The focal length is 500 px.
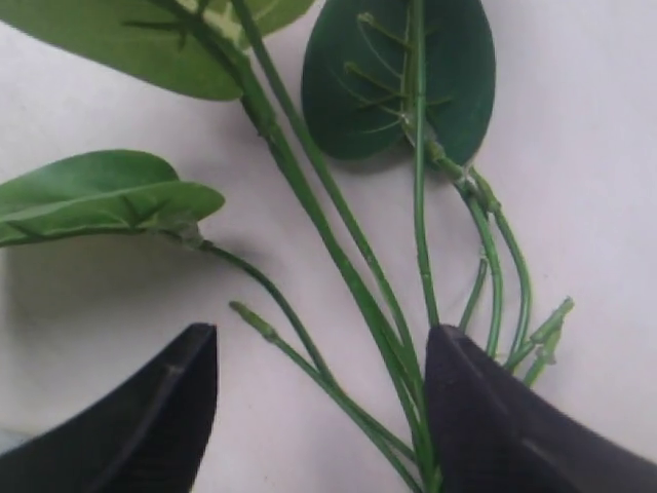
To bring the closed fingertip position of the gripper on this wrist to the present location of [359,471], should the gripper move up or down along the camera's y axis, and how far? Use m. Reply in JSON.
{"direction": "down", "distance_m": 0.058}

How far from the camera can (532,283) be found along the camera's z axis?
7.91 inches

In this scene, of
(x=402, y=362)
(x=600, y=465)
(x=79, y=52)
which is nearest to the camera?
(x=600, y=465)

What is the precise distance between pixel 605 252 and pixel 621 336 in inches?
1.37

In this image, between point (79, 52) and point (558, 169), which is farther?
point (558, 169)

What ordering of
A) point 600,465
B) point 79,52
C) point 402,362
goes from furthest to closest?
point 402,362 → point 79,52 → point 600,465

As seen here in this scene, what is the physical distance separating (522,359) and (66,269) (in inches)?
6.48

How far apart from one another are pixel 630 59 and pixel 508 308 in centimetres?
11.3

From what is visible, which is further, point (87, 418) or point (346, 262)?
point (346, 262)

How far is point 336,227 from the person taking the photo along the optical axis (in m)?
0.188

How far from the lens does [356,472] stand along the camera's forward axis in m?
0.187

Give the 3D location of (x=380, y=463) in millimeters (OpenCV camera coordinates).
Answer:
(20, 87, 188)

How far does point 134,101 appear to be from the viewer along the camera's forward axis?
179 millimetres

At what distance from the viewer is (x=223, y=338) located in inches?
7.13

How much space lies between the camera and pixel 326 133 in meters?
0.186

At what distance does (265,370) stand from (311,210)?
0.198 ft

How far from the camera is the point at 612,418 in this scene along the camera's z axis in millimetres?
205

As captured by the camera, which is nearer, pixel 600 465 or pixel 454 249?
pixel 600 465

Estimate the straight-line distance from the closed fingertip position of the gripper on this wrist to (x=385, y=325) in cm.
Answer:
7.0

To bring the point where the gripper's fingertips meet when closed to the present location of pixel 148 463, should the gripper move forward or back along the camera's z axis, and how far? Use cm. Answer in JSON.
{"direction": "back", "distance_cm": 4.6}

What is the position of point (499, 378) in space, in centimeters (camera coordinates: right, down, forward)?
(3.1, 2.7, 9.2)

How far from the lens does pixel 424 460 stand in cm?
17.0

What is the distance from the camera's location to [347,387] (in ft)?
0.613

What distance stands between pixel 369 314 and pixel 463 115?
0.275 feet

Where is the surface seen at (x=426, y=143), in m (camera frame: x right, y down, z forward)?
(0.037, -0.031, 0.190)

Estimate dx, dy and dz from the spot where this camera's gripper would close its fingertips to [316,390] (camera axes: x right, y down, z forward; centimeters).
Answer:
(-0.3, 2.8, 6.6)

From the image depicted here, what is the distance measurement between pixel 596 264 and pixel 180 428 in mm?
177
